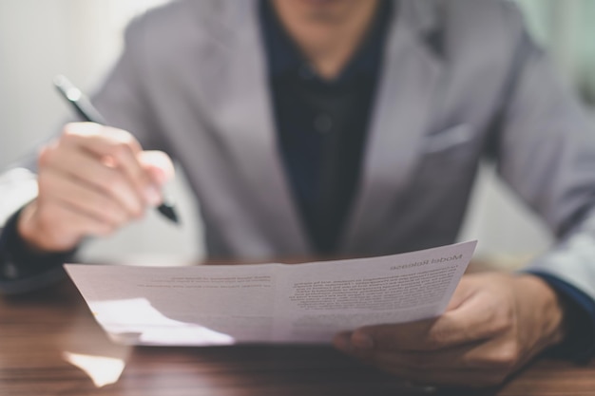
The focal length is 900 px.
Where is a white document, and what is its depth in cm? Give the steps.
Pixel: (267, 298)
Opposite edges: (90, 307), (458, 281)
Span in pixels = √((458 − 90)² + (307 − 281)²) = 369 px
Physical span ≈ 28.0 cm
Distance from the camera = focal length × physical span / span in pixels = 900 × 28.0 / 369 = 68.3 cm
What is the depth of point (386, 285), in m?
0.671
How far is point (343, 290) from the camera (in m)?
0.669
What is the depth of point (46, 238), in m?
0.940
